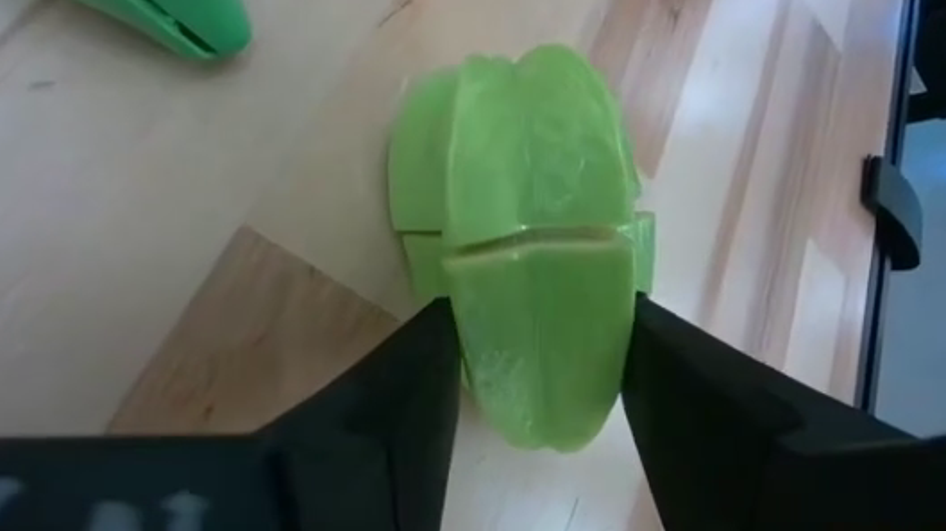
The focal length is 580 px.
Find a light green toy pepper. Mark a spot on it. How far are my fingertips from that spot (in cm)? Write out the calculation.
Where the fingertips would meet: at (535, 321), depth ≈ 11.0 cm
Light green toy pepper: at (514, 179), depth ≈ 9.4 cm
Forward = object depth - fingertip depth = 9.4 - 11.0 = -1.6 cm
Right of the fingertips ≈ -0.5 cm
Down from the fingertips ≈ -2.6 cm
Distance = sqrt(forward^2 + right^2 + down^2) = sqrt((-1.6)^2 + (-0.5)^2 + (-2.6)^2) = 3.1 cm
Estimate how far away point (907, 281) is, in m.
0.296
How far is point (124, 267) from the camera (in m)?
0.091
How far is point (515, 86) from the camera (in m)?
0.098
